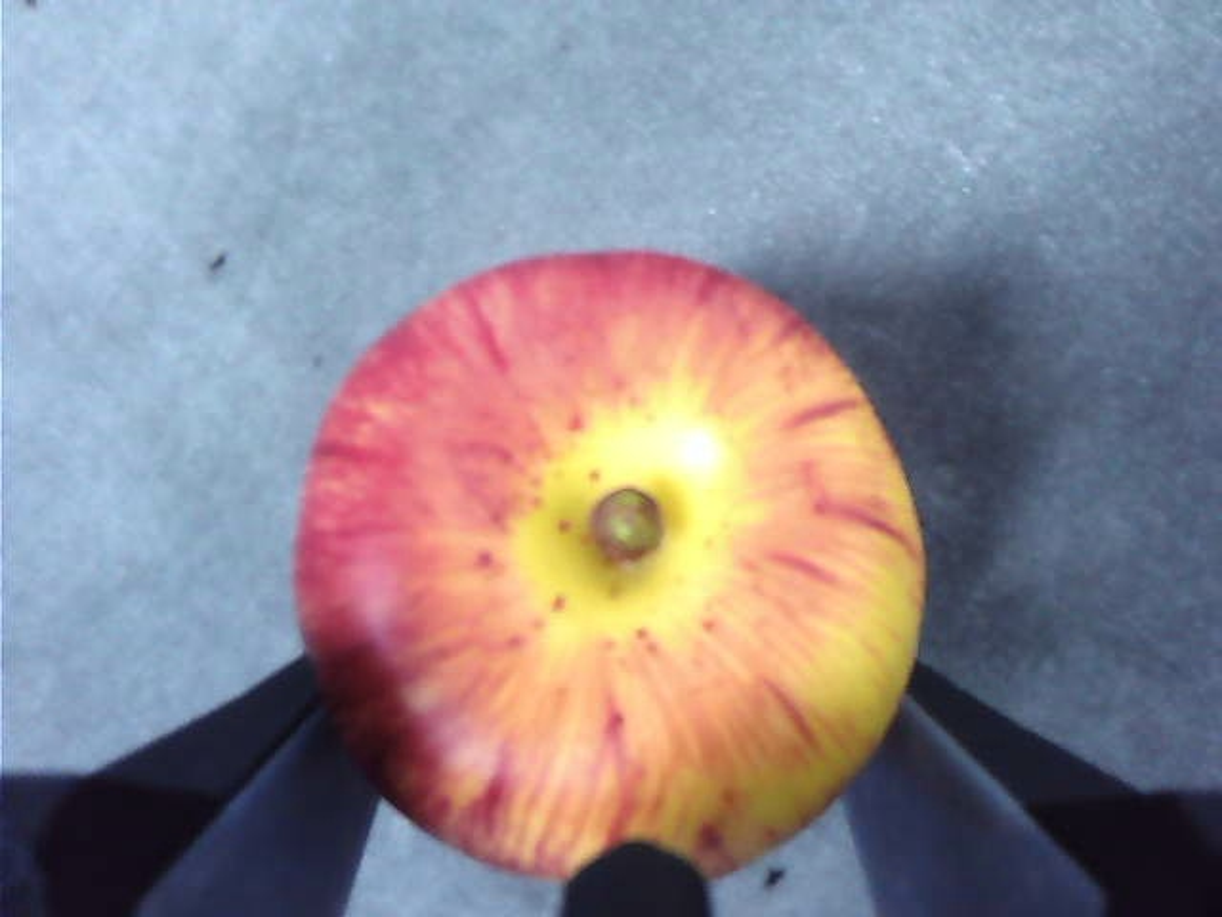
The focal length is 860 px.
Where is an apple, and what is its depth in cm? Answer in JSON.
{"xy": [613, 554], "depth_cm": 8.5}
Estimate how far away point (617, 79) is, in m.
0.145
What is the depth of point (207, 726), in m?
0.091
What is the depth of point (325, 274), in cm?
15.2
